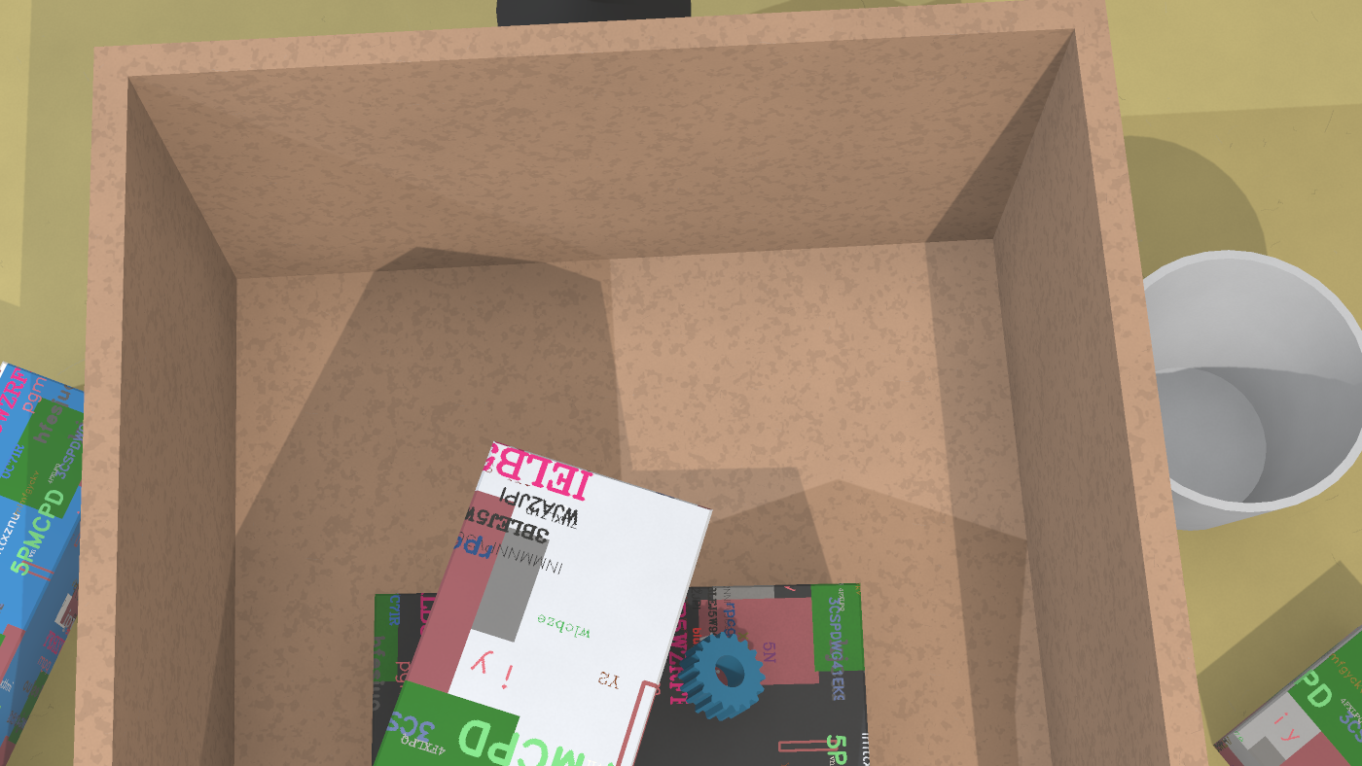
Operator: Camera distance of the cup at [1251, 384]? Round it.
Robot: ~30 inches
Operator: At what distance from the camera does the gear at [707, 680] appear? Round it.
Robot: ~26 inches
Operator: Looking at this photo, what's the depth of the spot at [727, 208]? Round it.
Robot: ~29 inches
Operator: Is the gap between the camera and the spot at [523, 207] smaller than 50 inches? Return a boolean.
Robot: true
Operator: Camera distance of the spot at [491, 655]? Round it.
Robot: ~24 inches
